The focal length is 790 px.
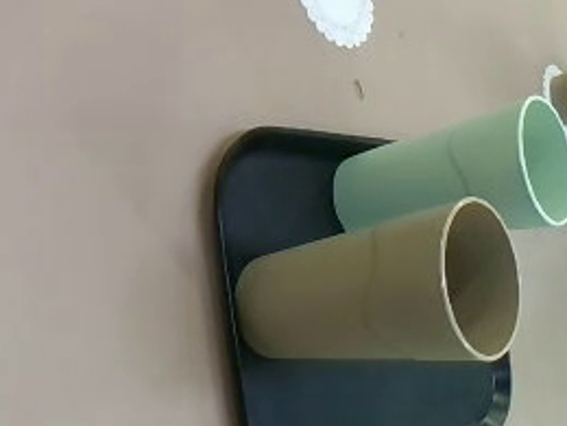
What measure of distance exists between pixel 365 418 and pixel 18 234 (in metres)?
0.293

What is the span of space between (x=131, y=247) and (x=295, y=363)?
14.4 centimetres

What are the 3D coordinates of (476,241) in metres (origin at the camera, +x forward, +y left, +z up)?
(0.439, -0.109, -0.015)

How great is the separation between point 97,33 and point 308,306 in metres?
0.199

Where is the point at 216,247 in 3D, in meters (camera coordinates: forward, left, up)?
(0.488, 0.041, -0.021)

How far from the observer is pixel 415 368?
61.5cm

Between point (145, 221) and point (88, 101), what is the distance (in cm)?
7.6

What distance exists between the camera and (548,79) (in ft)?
3.045

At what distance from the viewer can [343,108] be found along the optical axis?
0.606 m

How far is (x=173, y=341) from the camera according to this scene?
45.1 cm

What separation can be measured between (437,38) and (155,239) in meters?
0.399

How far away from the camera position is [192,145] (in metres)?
0.488

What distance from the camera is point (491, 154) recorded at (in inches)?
18.78

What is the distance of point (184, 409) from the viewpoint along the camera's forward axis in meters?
0.446

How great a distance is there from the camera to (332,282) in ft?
1.392

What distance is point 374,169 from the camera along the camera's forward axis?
0.550 m

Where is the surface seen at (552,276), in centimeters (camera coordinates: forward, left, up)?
(85.2, -30.2, -6.9)

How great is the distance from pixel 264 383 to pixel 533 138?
248mm
